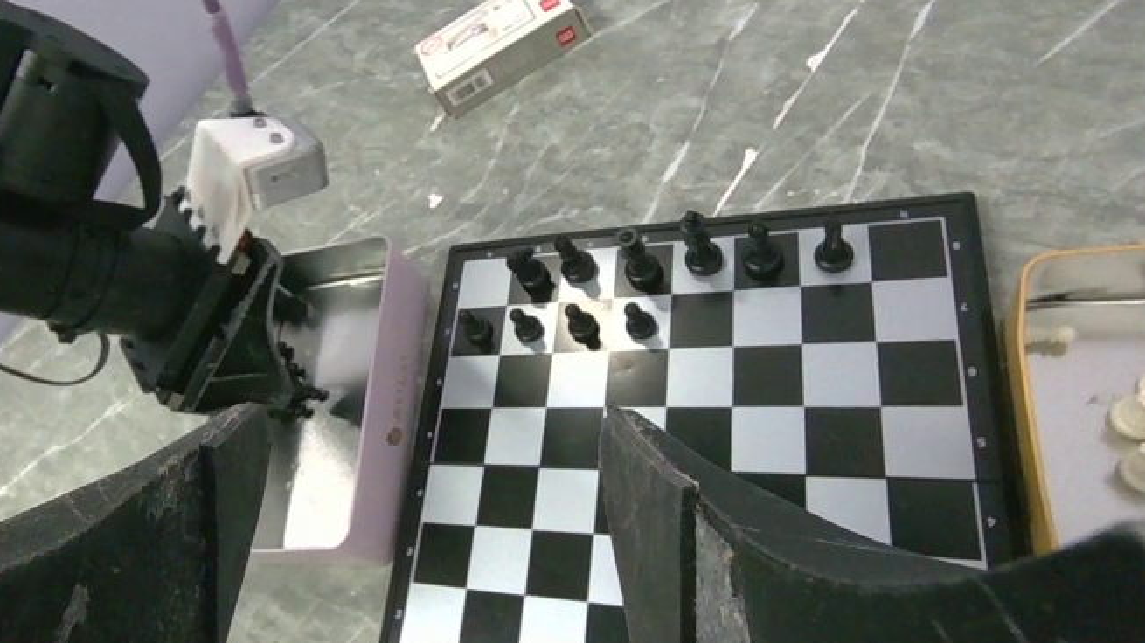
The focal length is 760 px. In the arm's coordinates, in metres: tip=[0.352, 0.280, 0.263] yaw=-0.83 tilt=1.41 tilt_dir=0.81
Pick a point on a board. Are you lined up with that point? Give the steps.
Board: pixel (817, 376)
Where the gripper would land if lowered straight down: (674, 619)
Gap right in the image ≈ 0.083 m
Gap up in the image ≈ 0.099 m
Image right, in the arm's axes = (cos(yaw), sin(yaw)) = (cos(-0.83), sin(-0.83)) = (0.675, -0.738)
Image up, in the arm's axes = (-sin(yaw), cos(yaw)) = (0.738, 0.675)
Move = gap right × image right + gap up × image up = 0.083 × (0.675, -0.738) + 0.099 × (0.738, 0.675) = (0.129, 0.006) m
New position = tip + move = (0.352, 0.280) + (0.129, 0.006) = (0.481, 0.286) m
Length of the move = √(0.129² + 0.006²) = 0.129 m
Lined up (within 0.02 m)? 0.129 ≥ 0.02, so no
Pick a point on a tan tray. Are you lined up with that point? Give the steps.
Tan tray: pixel (1100, 290)
Where the gripper would land if lowered straight down: (674, 619)
Gap right in the image ≈ 0.203 m
Gap up in the image ≈ 0.119 m
Image right, in the arm's axes = (cos(yaw), sin(yaw)) = (cos(-0.83), sin(-0.83)) = (0.675, -0.738)
Image up, in the arm's axes = (-sin(yaw), cos(yaw)) = (0.738, 0.675)
Move = gap right × image right + gap up × image up = 0.203 × (0.675, -0.738) + 0.119 × (0.738, 0.675) = (0.225, -0.069) m
New position = tip + move = (0.352, 0.280) + (0.225, -0.069) = (0.577, 0.211) m
Length of the move = √(0.225² + (-0.069)²) = 0.235 m
Lined up (within 0.02 m)? 0.235 ≥ 0.02, so no
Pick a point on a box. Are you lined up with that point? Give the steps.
Box: pixel (523, 28)
Where the gripper would land if lowered straight down: (674, 619)
Gap right in the image ≈ -0.042 m
Gap up in the image ≈ 0.377 m
Image right, in the arm's axes = (cos(yaw), sin(yaw)) = (cos(-0.83), sin(-0.83)) = (0.675, -0.738)
Image up, in the arm's axes = (-sin(yaw), cos(yaw)) = (0.738, 0.675)
Move = gap right × image right + gap up × image up = -0.042 × (0.675, -0.738) + 0.377 × (0.738, 0.675) = (0.250, 0.285) m
New position = tip + move = (0.352, 0.280) + (0.250, 0.285) = (0.602, 0.565) m
Length of the move = √(0.250² + 0.285²) = 0.379 m
Lined up (within 0.02 m)? 0.379 ≥ 0.02, so no
